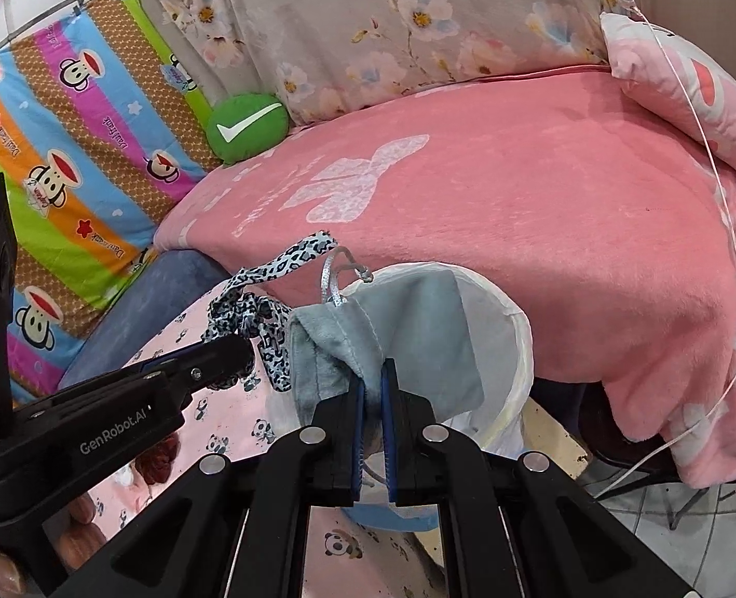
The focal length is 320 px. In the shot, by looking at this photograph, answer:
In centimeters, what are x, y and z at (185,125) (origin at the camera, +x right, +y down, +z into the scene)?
(-73.0, -68.3, 99.2)

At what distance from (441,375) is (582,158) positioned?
0.37 meters

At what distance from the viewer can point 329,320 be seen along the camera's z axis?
119mm

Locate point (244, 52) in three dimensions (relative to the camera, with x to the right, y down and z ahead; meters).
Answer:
(-0.469, -0.922, 0.880)

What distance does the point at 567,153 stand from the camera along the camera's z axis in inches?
12.82

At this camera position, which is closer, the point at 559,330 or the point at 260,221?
the point at 559,330

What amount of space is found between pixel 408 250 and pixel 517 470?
0.974 feet

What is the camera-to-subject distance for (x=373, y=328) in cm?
12.2

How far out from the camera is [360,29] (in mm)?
680

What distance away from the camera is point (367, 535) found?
237mm

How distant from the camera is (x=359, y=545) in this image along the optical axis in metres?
0.20

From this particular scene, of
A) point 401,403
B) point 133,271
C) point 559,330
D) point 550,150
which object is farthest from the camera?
point 133,271

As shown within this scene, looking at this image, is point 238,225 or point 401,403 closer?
point 401,403

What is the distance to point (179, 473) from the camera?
28.7 centimetres

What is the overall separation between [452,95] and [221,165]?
970 millimetres

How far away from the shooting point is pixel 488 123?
470mm

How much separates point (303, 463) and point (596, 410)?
20.11 inches
